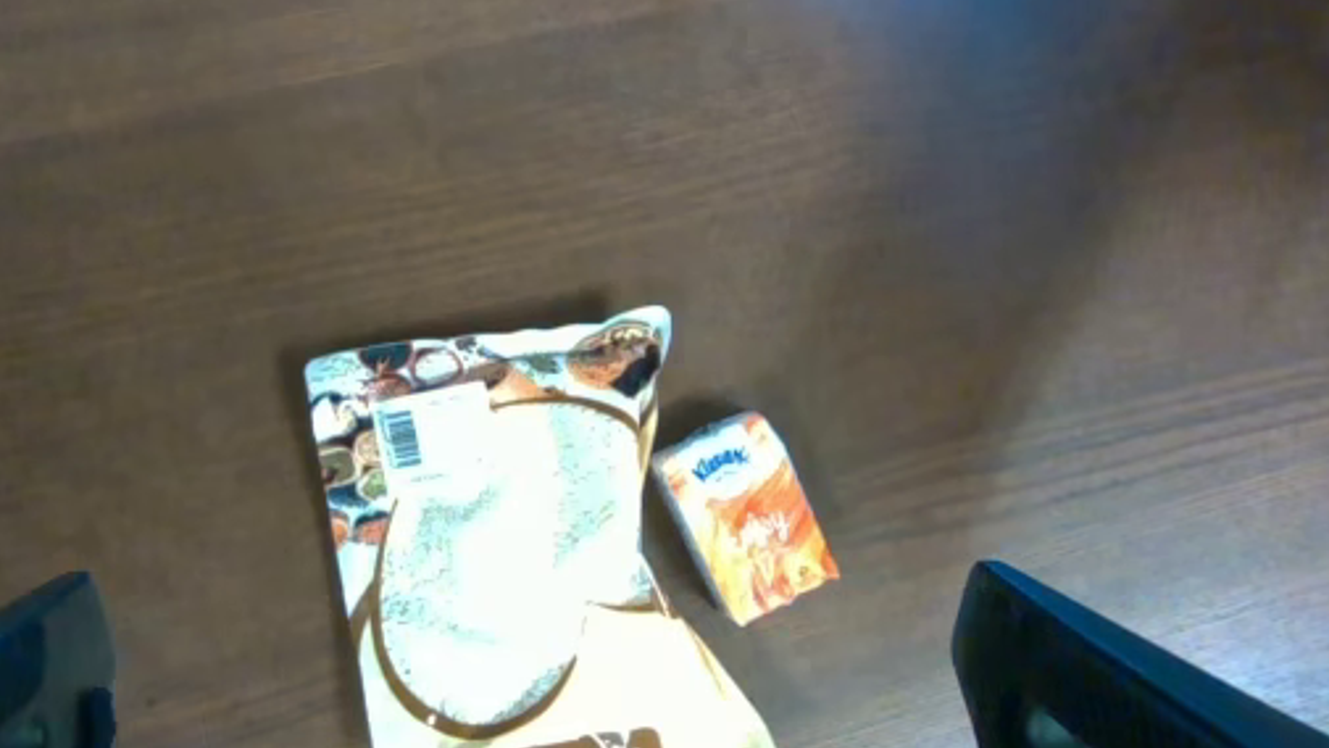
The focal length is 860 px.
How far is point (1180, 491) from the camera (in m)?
0.403
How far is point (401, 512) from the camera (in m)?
0.355
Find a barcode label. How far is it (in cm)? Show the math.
Location: (435, 425)
Edge pixels: (381, 448), (488, 435)
Size in pixels = √((488 - 381)² + (448 - 435)²) = 108 px
Actual size ≈ 4.5 cm
Depth = focal length · actual size / size in pixels = 860 · 4.5 / 108 = 35.8 cm
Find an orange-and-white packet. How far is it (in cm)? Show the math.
Location: (727, 478)
Edge pixels: (703, 429), (789, 601)
Size in pixels = √((789 - 703)² + (601 - 429)²) = 192 px
Actual size ≈ 7.7 cm
Depth = focal length · actual size / size in pixels = 860 · 7.7 / 192 = 34.5 cm
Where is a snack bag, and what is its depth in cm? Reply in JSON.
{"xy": [540, 678], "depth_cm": 34.1}
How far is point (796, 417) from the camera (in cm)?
38.8
